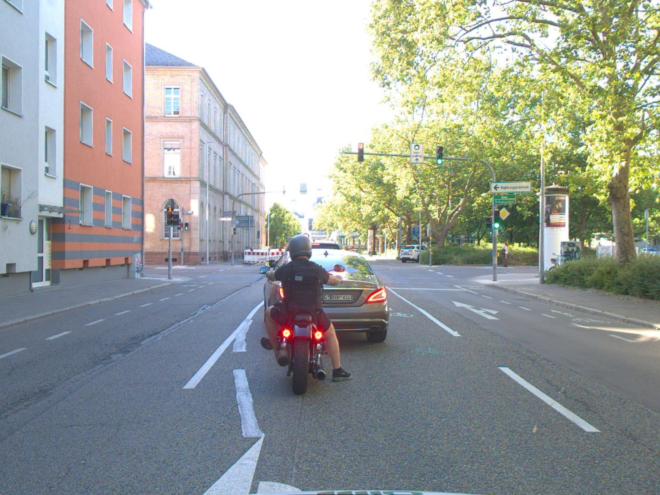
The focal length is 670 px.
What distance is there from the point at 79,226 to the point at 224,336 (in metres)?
13.7

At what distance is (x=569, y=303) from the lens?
1867cm

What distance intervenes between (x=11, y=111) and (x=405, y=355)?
14.5m

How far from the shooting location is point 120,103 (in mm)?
27811

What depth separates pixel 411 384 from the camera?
747 centimetres

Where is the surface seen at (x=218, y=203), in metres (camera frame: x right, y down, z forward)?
(-9.60, -3.57, 57.37)

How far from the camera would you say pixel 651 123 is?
2107 cm

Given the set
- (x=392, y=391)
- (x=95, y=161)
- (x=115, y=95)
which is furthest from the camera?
(x=115, y=95)

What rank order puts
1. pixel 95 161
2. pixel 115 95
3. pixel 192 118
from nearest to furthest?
pixel 95 161 < pixel 115 95 < pixel 192 118

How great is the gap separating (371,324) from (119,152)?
20848 mm

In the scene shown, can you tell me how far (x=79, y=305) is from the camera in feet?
55.4

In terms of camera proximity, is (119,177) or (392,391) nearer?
(392,391)

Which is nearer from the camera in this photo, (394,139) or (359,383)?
(359,383)

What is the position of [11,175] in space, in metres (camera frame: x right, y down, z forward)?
(-8.91, -1.91, 18.68)

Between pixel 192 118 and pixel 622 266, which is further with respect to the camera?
pixel 192 118

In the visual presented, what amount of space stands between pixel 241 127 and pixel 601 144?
54588 millimetres

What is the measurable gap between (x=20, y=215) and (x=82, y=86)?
258 inches

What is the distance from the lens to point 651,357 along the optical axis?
31.3 feet

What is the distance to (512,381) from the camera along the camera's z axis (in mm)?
7578

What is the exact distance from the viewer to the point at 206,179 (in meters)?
51.4

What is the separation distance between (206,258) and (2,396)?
146 feet

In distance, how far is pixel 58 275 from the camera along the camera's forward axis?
21.9m

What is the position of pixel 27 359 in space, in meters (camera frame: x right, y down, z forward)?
(-4.16, 1.47, 9.20)
